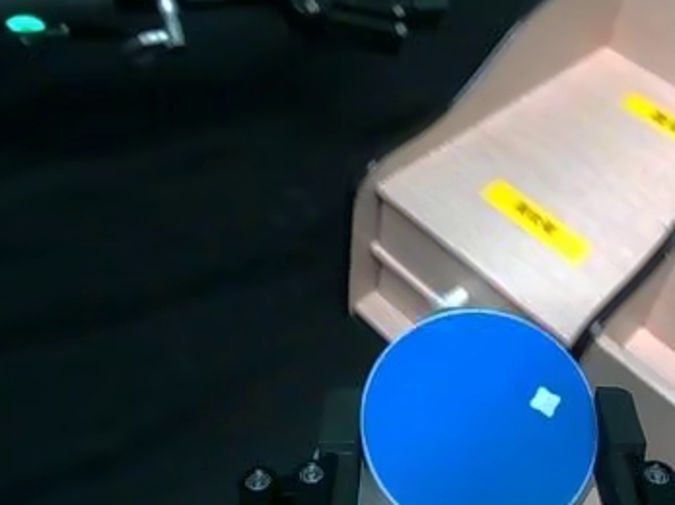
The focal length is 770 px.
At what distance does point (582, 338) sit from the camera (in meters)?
0.26

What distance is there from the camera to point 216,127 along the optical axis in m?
0.46

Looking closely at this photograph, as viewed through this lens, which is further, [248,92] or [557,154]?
[248,92]

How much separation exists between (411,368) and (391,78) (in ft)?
1.21

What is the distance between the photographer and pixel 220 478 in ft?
1.06

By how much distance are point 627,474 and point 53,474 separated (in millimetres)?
249

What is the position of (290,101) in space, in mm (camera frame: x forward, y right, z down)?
(478, -28, -94)

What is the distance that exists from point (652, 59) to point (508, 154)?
110mm

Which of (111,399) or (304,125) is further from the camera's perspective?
(304,125)

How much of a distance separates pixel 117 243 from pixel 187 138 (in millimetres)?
83

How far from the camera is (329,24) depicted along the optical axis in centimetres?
33.9

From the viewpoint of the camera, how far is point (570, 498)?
146 millimetres

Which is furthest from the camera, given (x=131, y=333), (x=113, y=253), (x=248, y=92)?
(x=248, y=92)

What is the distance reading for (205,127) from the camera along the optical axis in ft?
1.51

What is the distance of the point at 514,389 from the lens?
0.513ft

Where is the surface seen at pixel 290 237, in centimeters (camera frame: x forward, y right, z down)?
(40.4, -2.3, -0.8)

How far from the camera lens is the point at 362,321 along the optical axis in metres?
0.37

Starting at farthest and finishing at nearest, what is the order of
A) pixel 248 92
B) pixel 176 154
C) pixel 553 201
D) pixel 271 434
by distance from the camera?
pixel 248 92 → pixel 176 154 → pixel 271 434 → pixel 553 201

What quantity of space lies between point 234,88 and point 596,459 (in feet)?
1.25

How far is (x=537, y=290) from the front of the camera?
284 millimetres

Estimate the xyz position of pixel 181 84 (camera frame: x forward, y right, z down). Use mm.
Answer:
(485, -96, -105)

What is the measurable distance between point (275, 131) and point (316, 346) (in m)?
0.15
